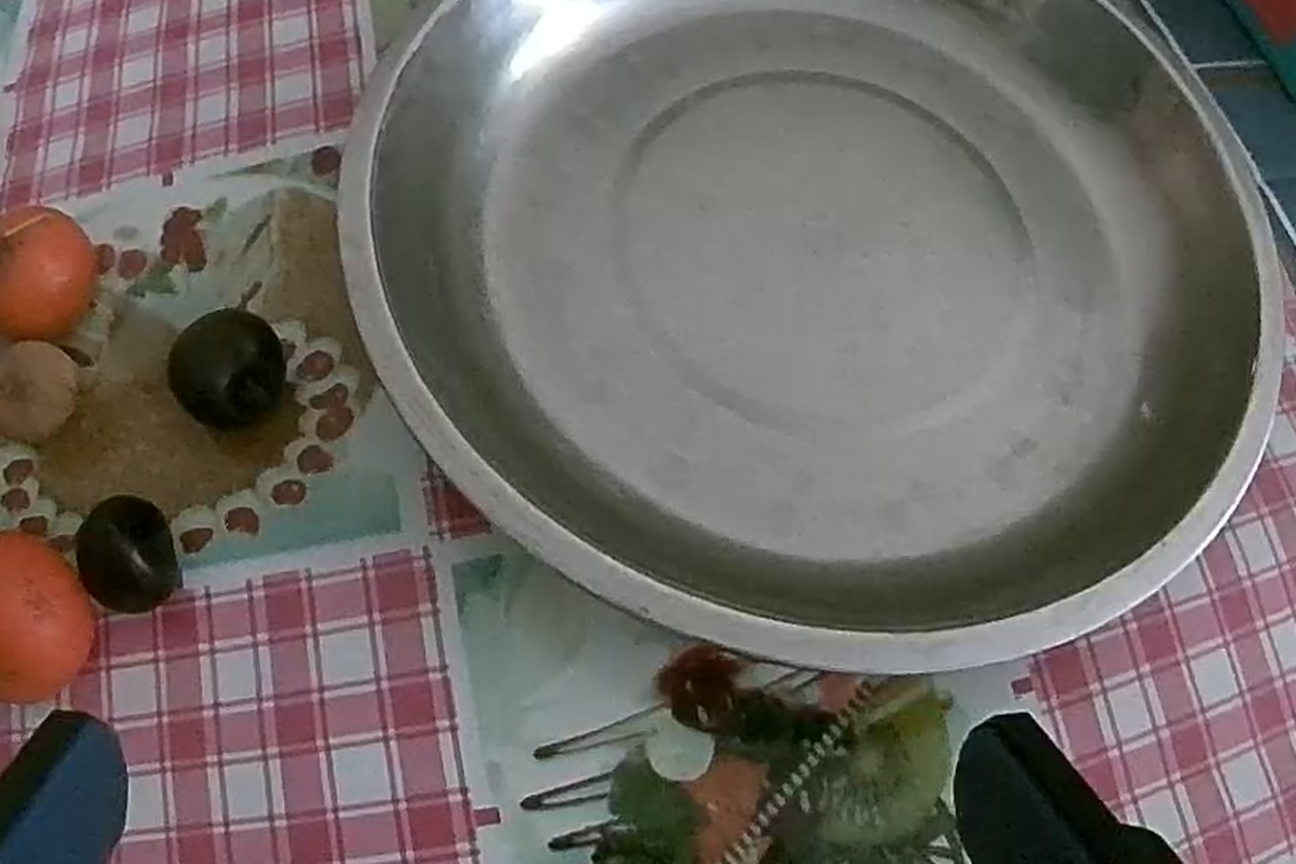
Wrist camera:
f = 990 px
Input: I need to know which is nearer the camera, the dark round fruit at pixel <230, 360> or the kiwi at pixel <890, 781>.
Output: The dark round fruit at pixel <230, 360> and the kiwi at pixel <890, 781> differ in depth, and the closer of them is the kiwi.
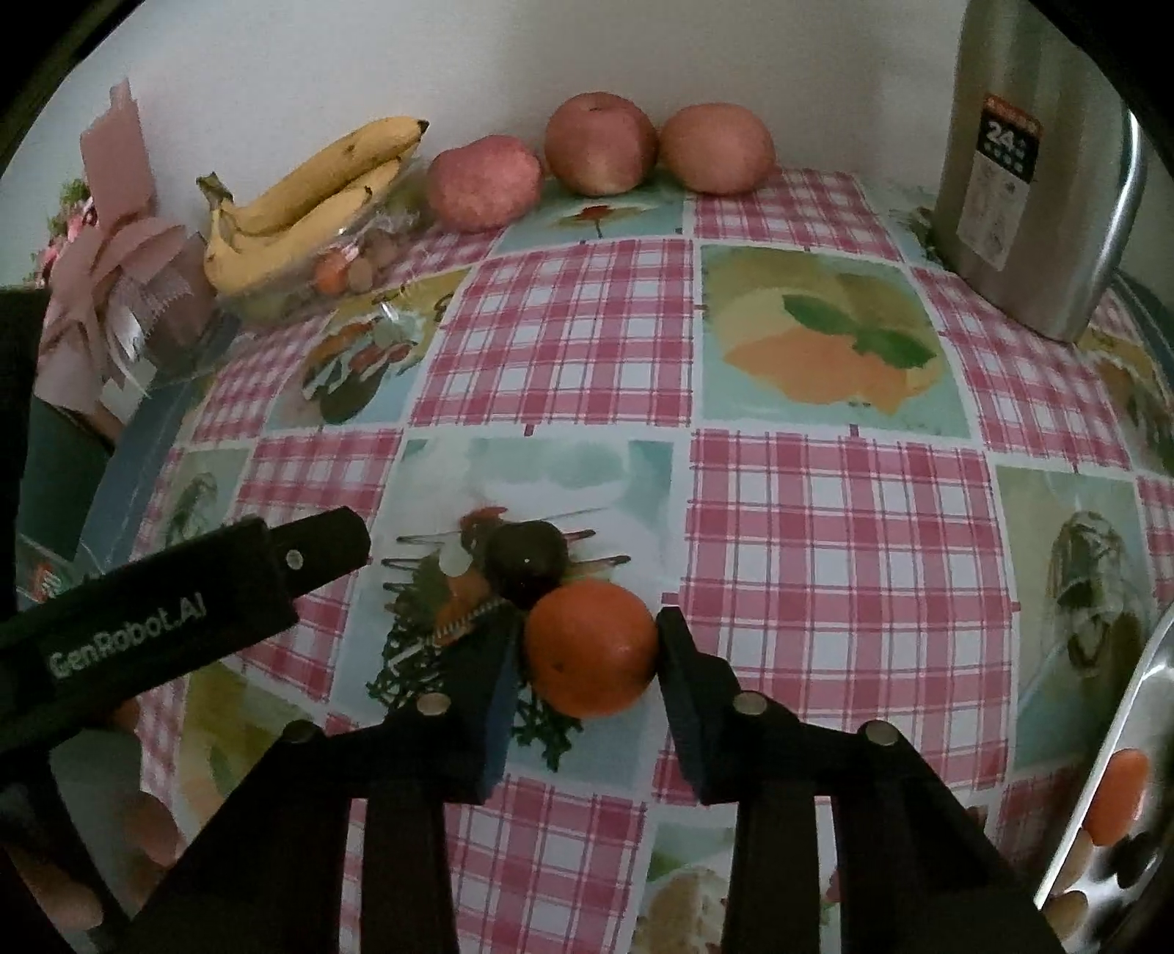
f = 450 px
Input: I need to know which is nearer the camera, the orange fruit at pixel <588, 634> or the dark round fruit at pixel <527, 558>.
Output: The orange fruit at pixel <588, 634> and the dark round fruit at pixel <527, 558> differ in depth, and the closer of them is the orange fruit.
